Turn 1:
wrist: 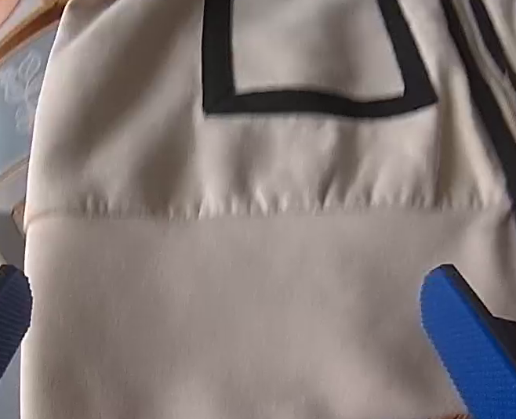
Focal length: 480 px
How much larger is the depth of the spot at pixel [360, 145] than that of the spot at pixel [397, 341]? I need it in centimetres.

3.6cm

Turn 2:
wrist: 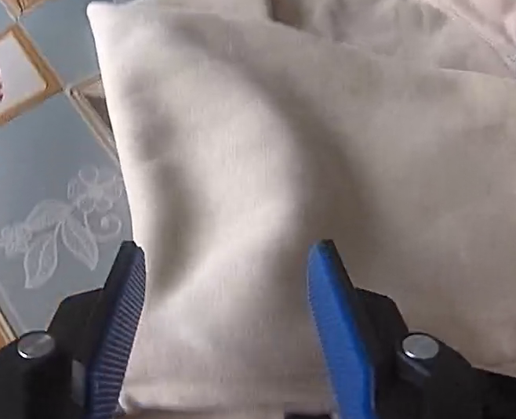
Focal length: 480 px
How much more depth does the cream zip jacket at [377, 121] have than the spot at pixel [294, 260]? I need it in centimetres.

4.8cm

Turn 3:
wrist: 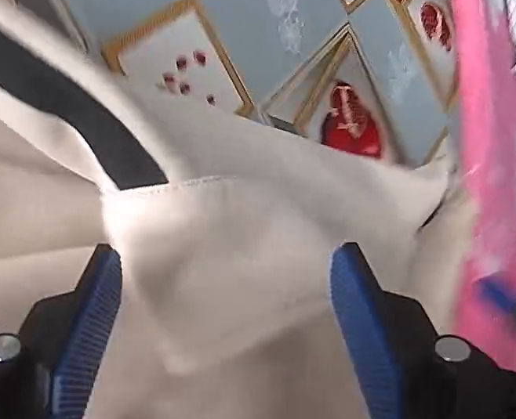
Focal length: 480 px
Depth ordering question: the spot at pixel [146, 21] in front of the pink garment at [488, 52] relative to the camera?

yes

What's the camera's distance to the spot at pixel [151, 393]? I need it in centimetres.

17.3cm

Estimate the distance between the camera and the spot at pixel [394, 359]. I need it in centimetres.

8.2cm

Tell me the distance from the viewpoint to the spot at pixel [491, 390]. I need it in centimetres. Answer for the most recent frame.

7.3cm

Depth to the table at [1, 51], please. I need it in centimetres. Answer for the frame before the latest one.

21.5cm

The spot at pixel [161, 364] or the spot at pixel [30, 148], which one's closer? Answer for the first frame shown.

the spot at pixel [161, 364]

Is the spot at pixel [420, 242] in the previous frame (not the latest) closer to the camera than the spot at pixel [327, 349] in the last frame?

yes

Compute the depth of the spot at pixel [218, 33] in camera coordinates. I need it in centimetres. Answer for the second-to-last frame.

20.8cm

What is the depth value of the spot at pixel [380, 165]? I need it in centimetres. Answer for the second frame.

19.3cm

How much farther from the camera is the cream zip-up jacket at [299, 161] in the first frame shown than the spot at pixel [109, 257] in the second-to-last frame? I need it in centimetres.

2.9cm

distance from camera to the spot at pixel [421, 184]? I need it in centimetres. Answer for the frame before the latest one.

19.2cm

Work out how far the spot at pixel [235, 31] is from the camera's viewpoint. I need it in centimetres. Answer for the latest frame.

23.2cm

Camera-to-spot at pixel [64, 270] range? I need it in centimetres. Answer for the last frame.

13.5cm

